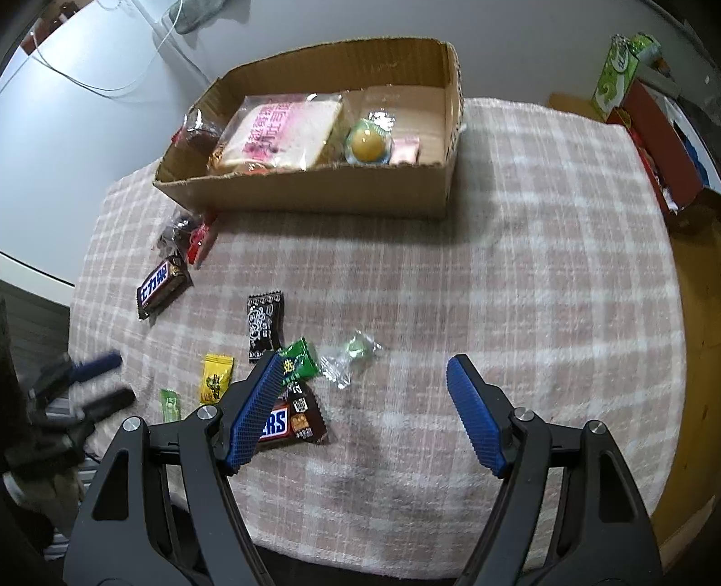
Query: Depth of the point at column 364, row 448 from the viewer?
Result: Roughly 0.156 metres.
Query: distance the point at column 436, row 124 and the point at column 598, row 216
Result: Roughly 0.157 metres.
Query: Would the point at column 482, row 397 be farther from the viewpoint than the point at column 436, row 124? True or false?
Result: False.
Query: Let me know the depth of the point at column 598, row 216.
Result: Roughly 0.156 metres.
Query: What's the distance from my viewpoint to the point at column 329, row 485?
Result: Roughly 0.153 metres.
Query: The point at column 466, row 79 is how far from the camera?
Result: Roughly 0.510 metres.
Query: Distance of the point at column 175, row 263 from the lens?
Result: Roughly 0.215 metres.
